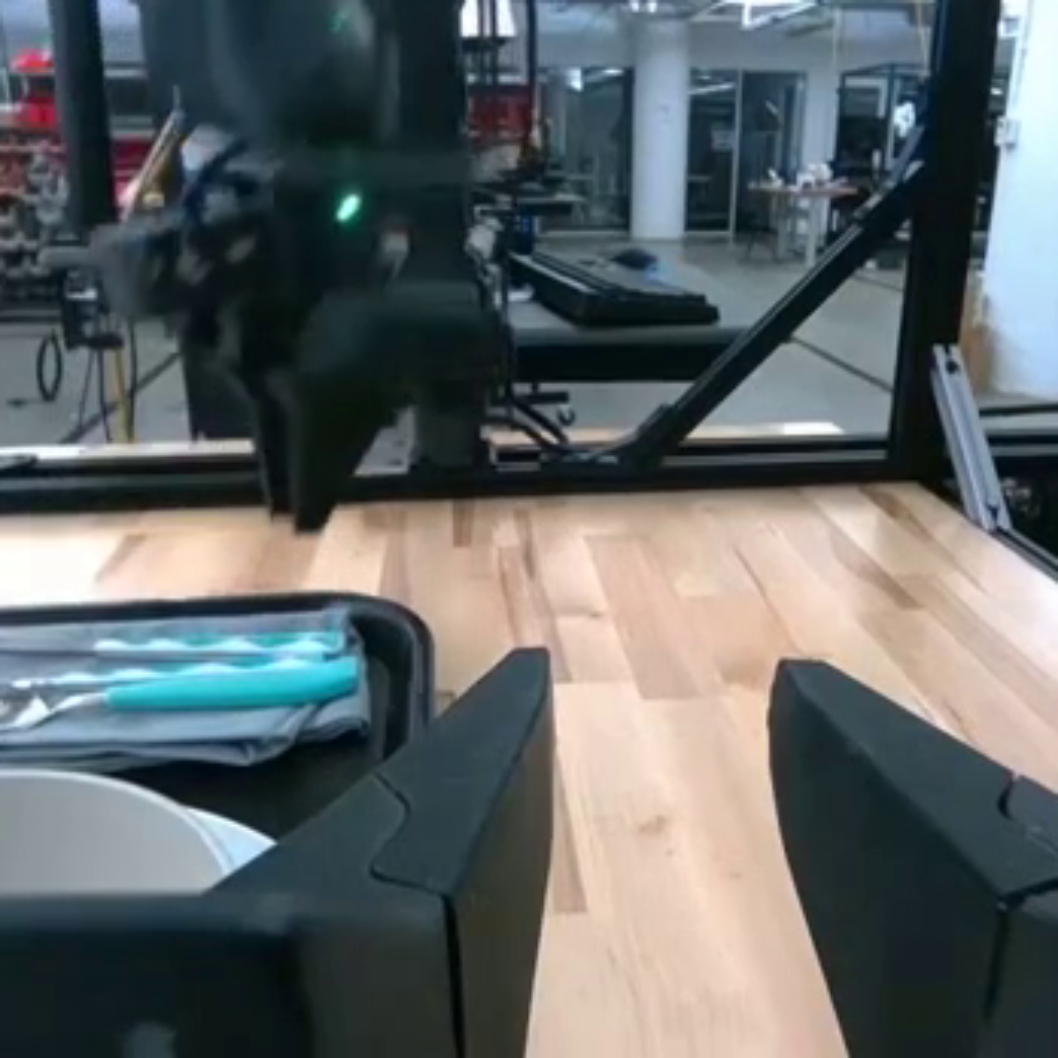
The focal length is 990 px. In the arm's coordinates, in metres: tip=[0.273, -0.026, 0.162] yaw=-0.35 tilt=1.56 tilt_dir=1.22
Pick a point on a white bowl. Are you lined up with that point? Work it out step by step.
White bowl: pixel (1, 831)
Going straight down, the gripper lands: below the picture
Error right in the picture ≈ -0.173 m
Error up in the picture ≈ 0.134 m
Picture right, in the arm's axes = (cos(yaw), sin(yaw)) = (cos(-0.35), sin(-0.35)) = (0.939, -0.343)
Picture up, in the arm's axes = (-sin(yaw), cos(yaw)) = (0.343, 0.939)
Move = error right × picture right + error up × picture up = -0.173 × (0.939, -0.343) + 0.134 × (0.343, 0.939) = (-0.116, 0.185) m
Goal = tip + move = (0.273, -0.026) + (-0.116, 0.185) = (0.157, 0.159) m
Length of the move = √((-0.116)² + 0.185²) = 0.218 m
Lined up (within 0.02 m)? 0.218 ≥ 0.02, so no
